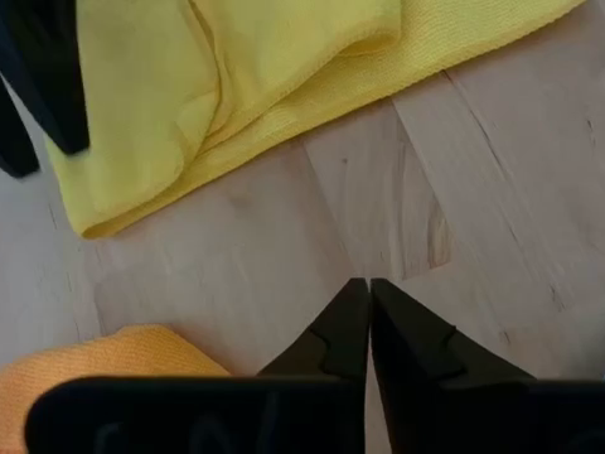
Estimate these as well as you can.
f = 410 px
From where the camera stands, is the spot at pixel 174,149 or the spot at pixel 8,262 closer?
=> the spot at pixel 174,149
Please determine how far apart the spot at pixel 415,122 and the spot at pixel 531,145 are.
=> 4.9 centimeters
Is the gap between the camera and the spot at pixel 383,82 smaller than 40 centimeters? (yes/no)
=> yes
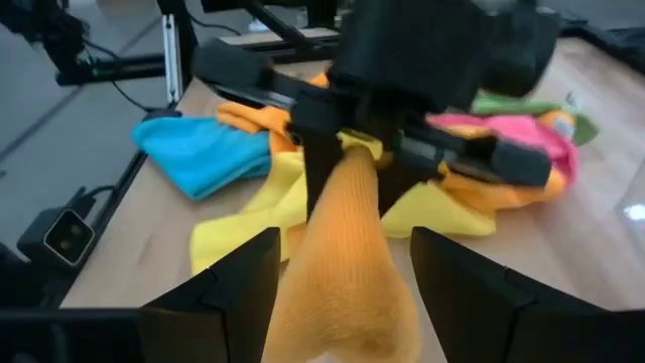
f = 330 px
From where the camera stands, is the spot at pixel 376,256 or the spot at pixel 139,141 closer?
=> the spot at pixel 376,256
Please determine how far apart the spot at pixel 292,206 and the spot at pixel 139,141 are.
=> 26.3 centimeters
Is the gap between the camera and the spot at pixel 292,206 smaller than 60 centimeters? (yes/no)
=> yes
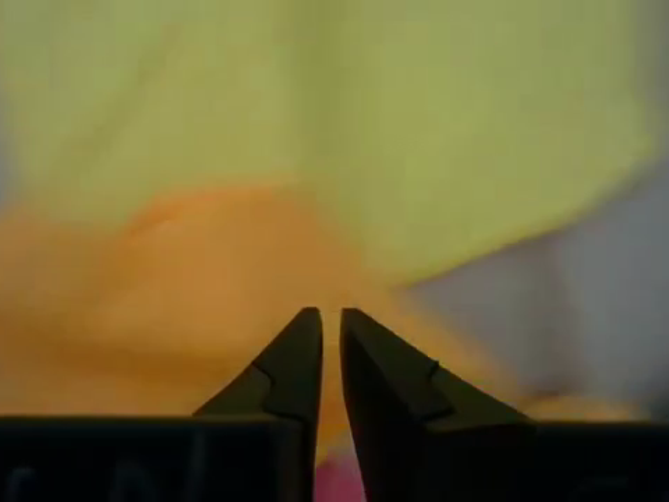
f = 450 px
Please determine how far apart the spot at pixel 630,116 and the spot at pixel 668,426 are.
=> 18.2 centimeters
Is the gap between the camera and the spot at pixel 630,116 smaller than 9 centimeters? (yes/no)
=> no
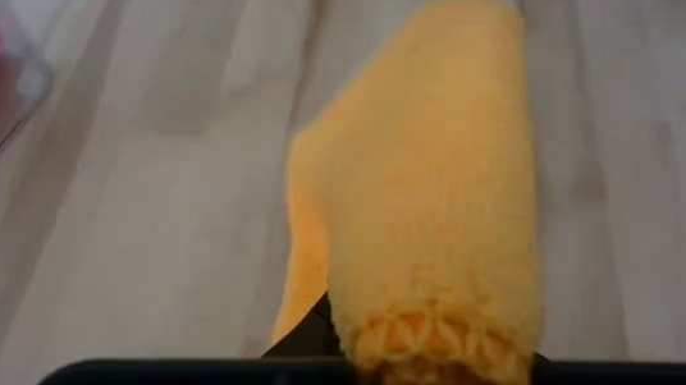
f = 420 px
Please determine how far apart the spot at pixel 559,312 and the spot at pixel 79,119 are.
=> 27.8 centimeters
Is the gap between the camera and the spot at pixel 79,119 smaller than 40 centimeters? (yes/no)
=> yes
